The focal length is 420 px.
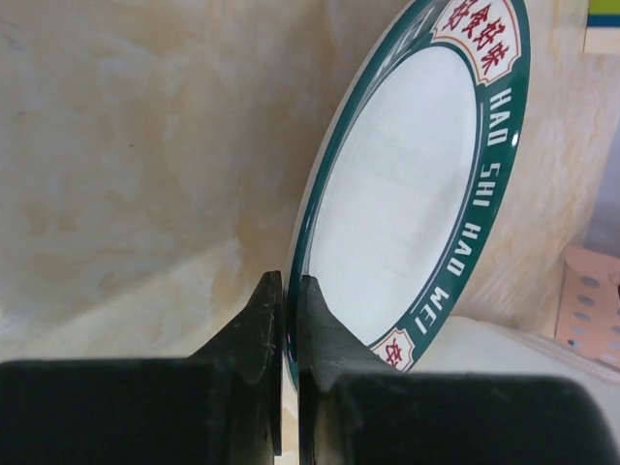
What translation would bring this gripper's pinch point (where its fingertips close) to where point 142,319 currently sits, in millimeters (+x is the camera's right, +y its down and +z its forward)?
(-51, 11, -5)

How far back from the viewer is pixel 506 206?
12.98 inches

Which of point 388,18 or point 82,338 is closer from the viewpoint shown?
point 82,338

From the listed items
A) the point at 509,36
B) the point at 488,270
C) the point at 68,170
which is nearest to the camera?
the point at 68,170

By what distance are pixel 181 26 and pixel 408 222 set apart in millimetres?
154

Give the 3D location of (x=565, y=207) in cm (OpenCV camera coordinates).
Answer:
(26.1, -2.5, 44.1)

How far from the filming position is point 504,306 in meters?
0.42

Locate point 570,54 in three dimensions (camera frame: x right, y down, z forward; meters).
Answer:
(0.184, -0.126, 0.304)

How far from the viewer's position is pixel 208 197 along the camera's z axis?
14.4 centimetres

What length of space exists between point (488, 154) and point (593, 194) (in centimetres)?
33.9

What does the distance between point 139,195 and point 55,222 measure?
0.081 ft

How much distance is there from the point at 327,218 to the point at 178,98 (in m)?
0.08

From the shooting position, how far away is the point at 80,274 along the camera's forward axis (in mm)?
124

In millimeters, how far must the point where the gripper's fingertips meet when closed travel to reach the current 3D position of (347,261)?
55

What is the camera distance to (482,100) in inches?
8.71

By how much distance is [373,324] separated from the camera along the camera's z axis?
0.782 ft

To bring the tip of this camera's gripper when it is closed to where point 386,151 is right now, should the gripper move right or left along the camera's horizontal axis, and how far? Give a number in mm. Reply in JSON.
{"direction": "right", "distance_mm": 42}

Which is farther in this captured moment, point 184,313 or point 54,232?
point 184,313

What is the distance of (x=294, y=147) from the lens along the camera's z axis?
16.2 cm

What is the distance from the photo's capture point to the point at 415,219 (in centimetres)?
23.4

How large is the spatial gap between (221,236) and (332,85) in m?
0.07

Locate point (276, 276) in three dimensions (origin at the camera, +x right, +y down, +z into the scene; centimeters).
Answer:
(-1.1, 1.5, 13.9)

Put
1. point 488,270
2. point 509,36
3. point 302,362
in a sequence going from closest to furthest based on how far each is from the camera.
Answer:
point 302,362, point 509,36, point 488,270

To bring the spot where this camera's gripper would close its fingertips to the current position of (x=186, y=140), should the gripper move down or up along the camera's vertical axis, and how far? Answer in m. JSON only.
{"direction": "up", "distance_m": 0.048}

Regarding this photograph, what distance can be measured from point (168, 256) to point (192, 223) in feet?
0.05

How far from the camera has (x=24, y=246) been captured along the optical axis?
0.11 meters

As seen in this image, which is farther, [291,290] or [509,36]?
[509,36]
